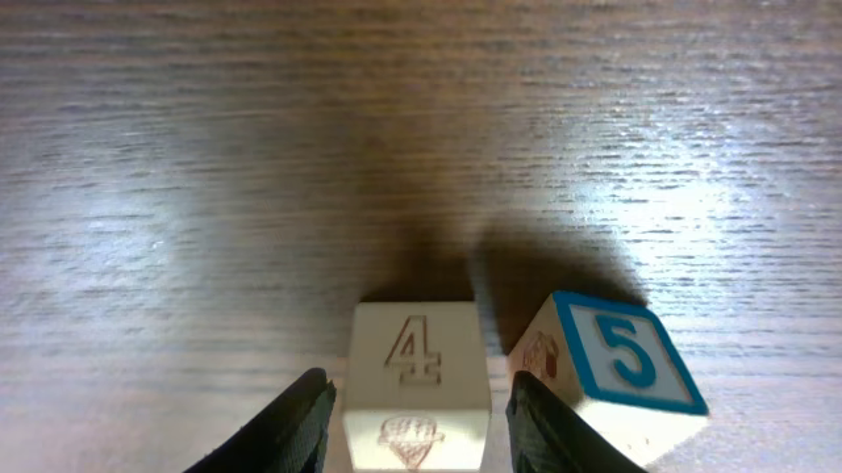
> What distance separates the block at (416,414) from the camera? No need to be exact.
roughly 0.08 m
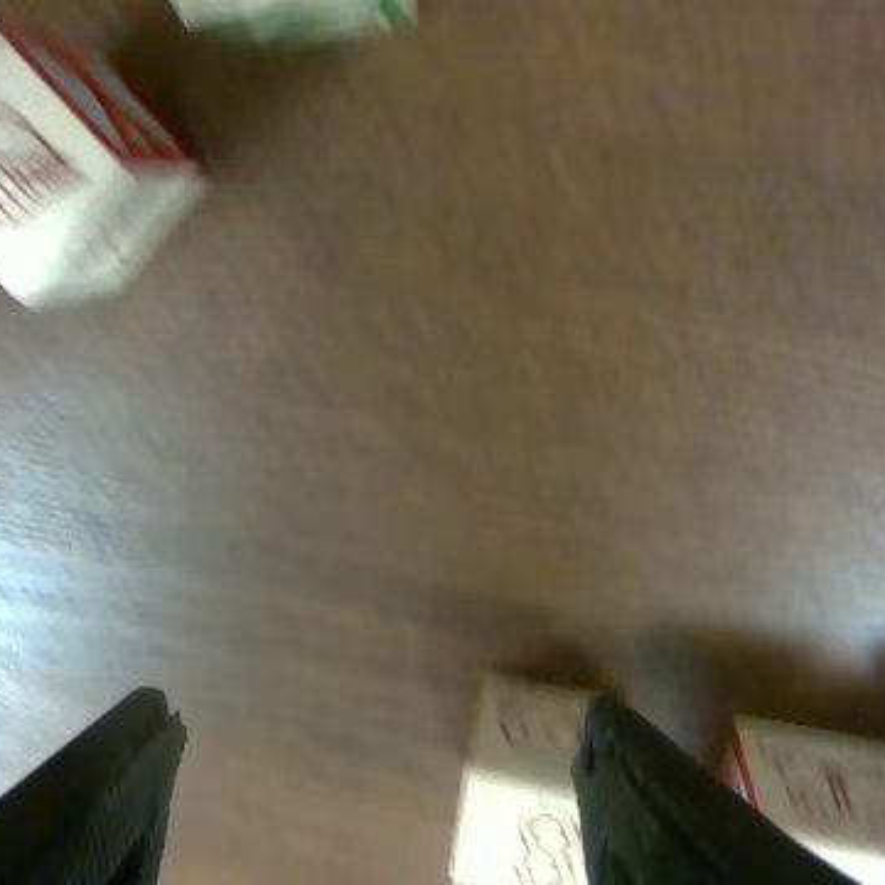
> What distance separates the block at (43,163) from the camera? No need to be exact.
roughly 0.12 m
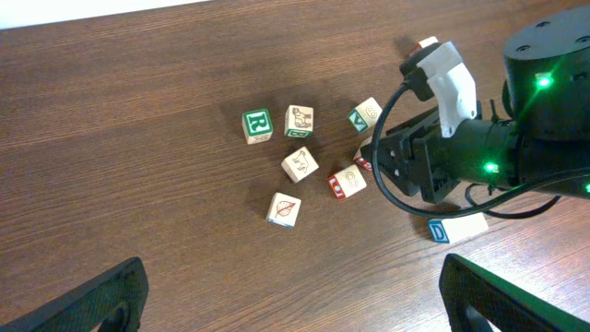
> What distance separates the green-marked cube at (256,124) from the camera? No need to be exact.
roughly 0.35 m
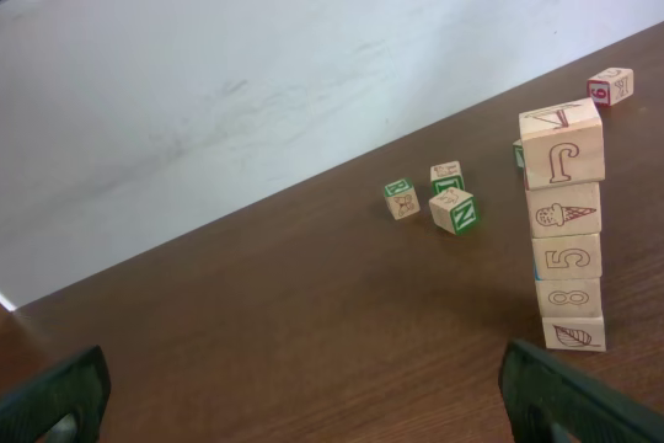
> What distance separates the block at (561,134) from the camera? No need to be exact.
roughly 0.17 m
